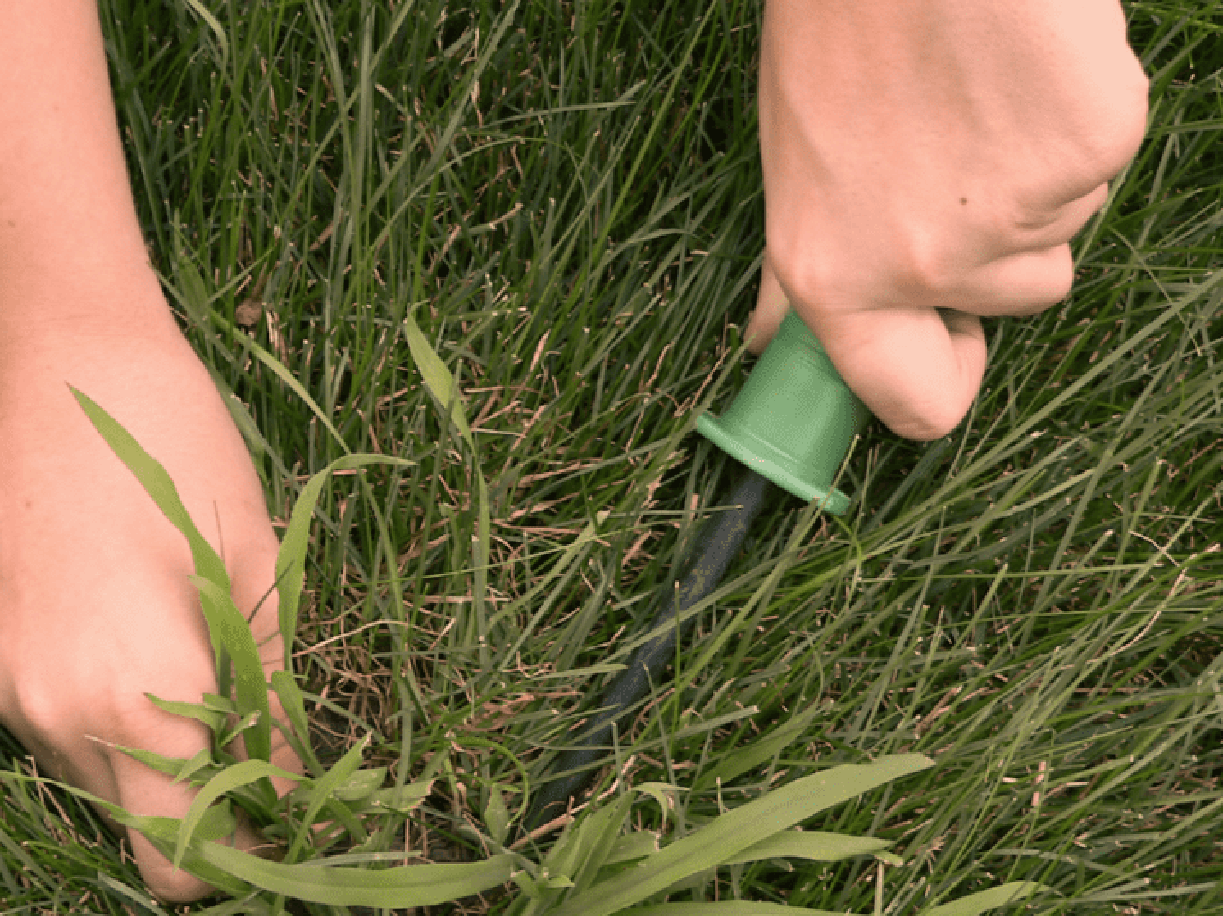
Along the camera's viewing axis, the weed removal tool seen at (779, 454) is 0.405 m out.
The z-distance from the camera to point (536, 813) is 0.401 m.
In camera coordinates, the black metal tool shaft seen at (651, 649) has a depth of 0.405 m.
In the comparison between point (233, 520) and point (535, 84), the closer to the camera is point (233, 520).
The estimated depth of the green grass blade seen at (728, 838) from the camera is 0.360 m.
From the lens, point (46, 384) is about 0.392 m away.
The actual distance between point (233, 520) and the black metal tool shaft seen at (651, 649) is close to 0.102 m.
The distance separating the weed removal tool seen at (779, 454) and the green grass blade seen at (728, 838) is roughly 0.095 m.
